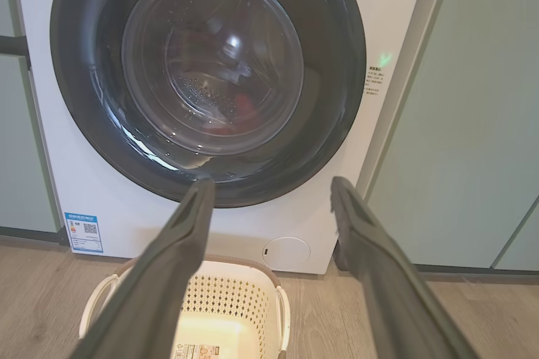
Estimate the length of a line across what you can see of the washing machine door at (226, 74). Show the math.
Real span ≈ 48.1 cm
Edges: (56, 74), (364, 74)
Apparent span = 364 - 56 = 308 px
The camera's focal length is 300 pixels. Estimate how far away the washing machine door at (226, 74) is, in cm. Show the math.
Depth = focal length * real span / apparent span = 300 * 48.1 / 308 = 46.9 cm
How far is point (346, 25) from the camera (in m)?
0.448
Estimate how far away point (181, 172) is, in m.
0.551
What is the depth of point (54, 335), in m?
0.537
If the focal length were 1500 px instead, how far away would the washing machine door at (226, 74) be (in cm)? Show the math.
Depth = focal length * real span / apparent span = 1500 * 48.1 / 308 = 234.3 cm
